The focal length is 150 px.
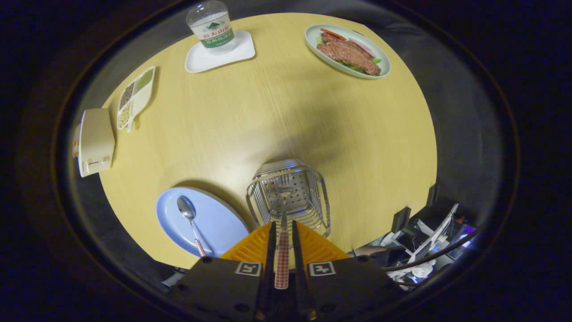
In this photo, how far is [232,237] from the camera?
0.246m

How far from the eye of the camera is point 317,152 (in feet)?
0.797

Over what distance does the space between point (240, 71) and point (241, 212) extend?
0.961 feet

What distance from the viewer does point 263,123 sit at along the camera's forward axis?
22.6 centimetres

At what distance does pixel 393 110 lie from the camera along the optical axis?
25.1 cm

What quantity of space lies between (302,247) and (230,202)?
0.609 feet

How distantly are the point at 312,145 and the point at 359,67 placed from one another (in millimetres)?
219

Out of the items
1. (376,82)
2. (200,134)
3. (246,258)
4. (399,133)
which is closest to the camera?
(246,258)

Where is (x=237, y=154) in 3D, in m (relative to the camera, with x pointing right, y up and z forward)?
(-0.084, 0.024, 0.229)

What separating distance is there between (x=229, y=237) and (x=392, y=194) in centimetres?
38.0

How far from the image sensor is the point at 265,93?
0.215 meters

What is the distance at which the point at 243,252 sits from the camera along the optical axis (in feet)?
0.271

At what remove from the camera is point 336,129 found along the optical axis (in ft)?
0.792

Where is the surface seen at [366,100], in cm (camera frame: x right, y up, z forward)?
(15.8, 15.5, 23.8)

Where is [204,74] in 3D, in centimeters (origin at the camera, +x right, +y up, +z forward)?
(-15.8, 20.0, 18.6)

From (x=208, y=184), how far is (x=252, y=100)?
0.180 metres

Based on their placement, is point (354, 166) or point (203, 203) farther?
point (354, 166)

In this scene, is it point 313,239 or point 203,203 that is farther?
point 203,203

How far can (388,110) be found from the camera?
24.9 centimetres

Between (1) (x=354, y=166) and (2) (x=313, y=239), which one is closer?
(2) (x=313, y=239)

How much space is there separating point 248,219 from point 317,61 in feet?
1.230

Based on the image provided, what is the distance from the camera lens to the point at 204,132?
213mm

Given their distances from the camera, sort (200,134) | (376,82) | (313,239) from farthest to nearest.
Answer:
(376,82) → (200,134) → (313,239)
